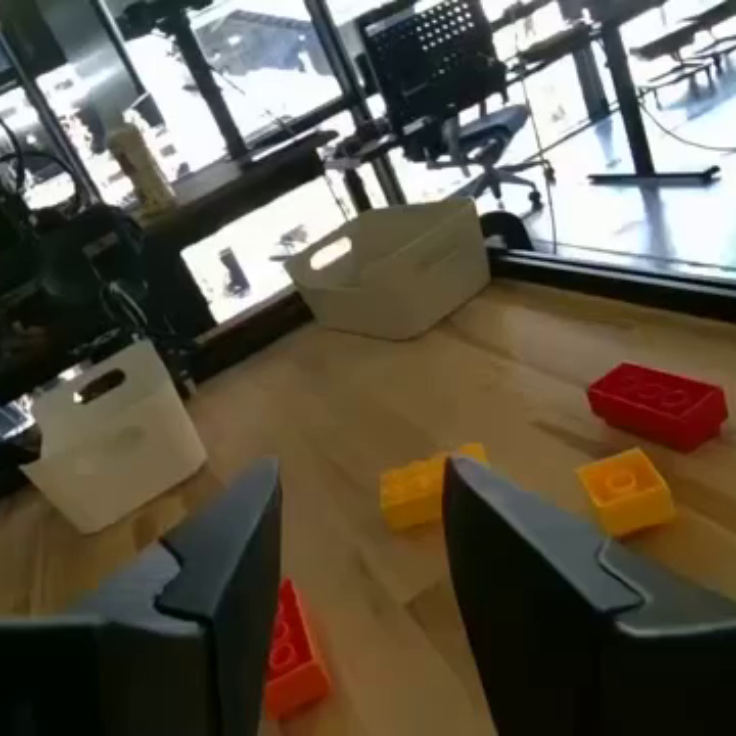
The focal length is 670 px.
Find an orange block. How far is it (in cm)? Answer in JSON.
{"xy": [624, 483], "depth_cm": 30.8}
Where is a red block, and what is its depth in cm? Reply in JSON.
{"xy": [669, 407], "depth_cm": 34.0}
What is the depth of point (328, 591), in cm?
36.4
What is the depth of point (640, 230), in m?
2.63
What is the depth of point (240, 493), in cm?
8.9
